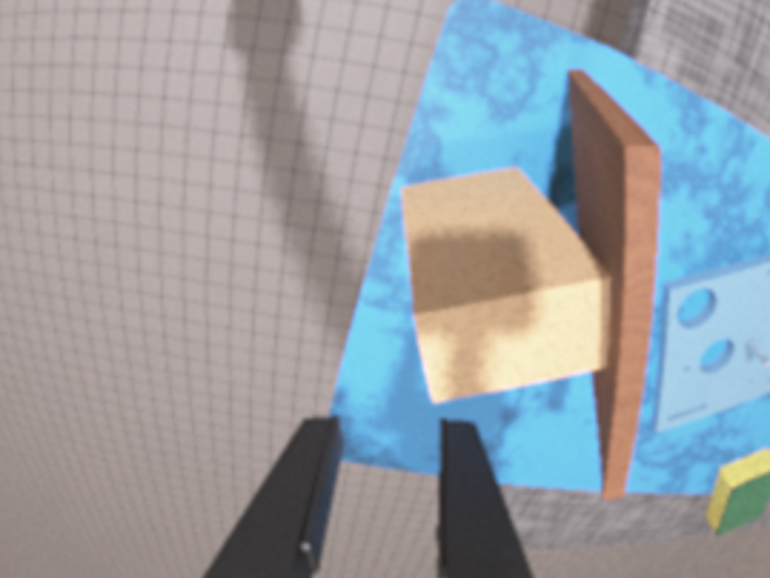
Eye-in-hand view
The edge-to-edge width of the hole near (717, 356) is 4 cm.
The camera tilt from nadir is 30 deg.
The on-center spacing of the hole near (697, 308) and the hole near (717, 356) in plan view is 6 cm.
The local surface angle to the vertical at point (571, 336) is 90 deg.
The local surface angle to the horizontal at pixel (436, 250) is 90 deg.
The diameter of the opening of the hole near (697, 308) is 4 cm.
